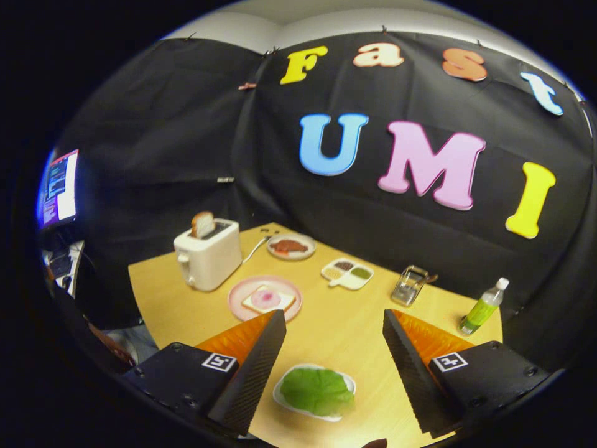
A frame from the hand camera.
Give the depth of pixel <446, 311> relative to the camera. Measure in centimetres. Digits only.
40
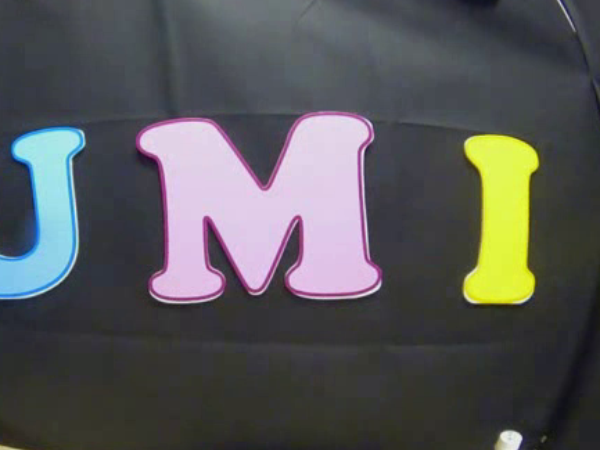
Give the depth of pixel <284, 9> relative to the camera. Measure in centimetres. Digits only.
64
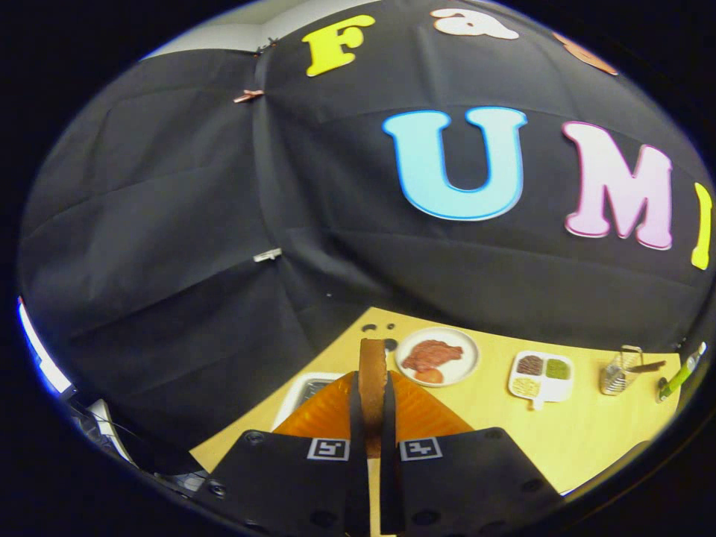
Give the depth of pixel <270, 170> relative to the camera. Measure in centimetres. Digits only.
76
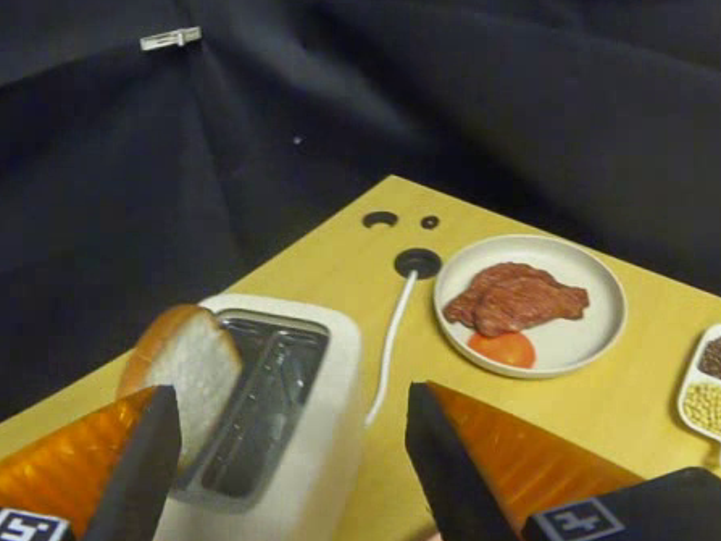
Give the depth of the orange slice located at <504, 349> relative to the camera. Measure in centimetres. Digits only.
48
